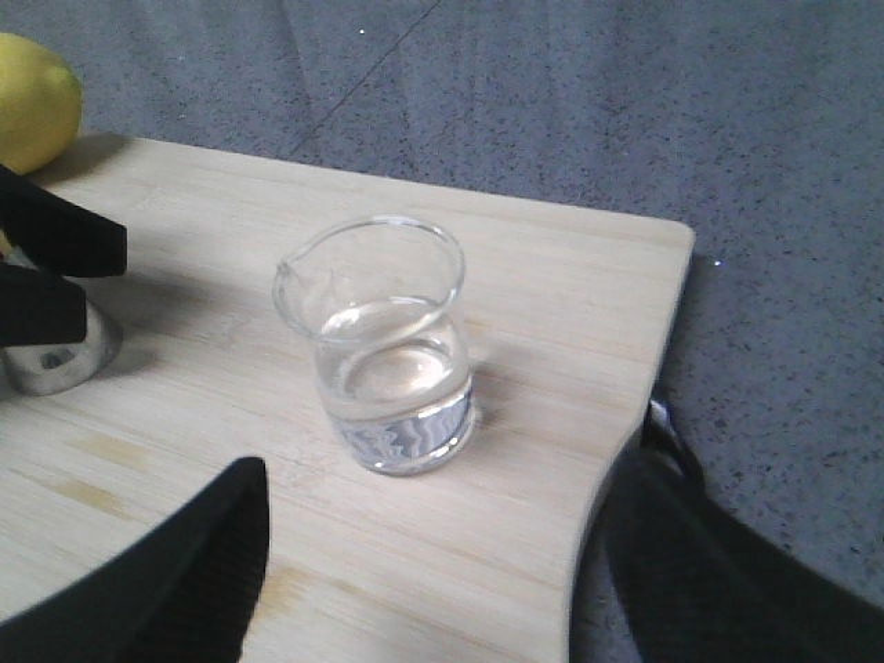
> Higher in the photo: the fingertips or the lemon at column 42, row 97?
the lemon at column 42, row 97
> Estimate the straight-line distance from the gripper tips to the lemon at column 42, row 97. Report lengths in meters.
0.309
